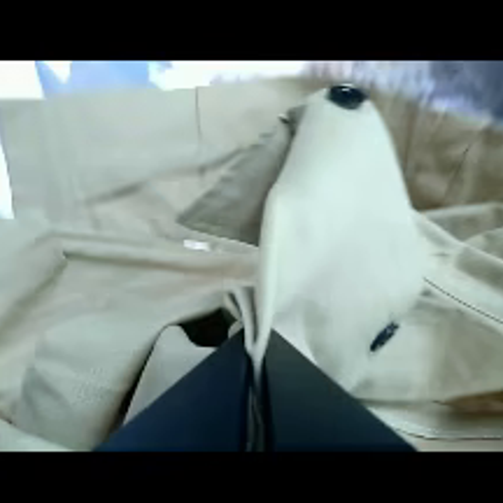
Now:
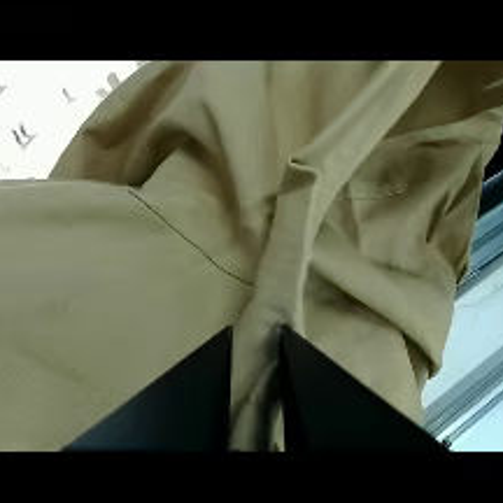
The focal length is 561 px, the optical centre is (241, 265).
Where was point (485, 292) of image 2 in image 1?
out of view
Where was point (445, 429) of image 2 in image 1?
out of view
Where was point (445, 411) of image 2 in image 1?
out of view
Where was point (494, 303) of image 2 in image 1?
out of view
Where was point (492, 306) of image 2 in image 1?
out of view
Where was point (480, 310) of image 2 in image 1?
out of view
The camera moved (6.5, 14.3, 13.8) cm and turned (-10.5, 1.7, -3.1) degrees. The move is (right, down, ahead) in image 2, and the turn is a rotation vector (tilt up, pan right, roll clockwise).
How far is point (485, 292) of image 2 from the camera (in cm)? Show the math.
Match in image 1: out of view, so can't triangulate
Depth by eye ≈ 45.3 cm
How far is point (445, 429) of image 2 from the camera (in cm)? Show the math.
Match in image 1: out of view, so can't triangulate
Depth by eye ≈ 44.3 cm
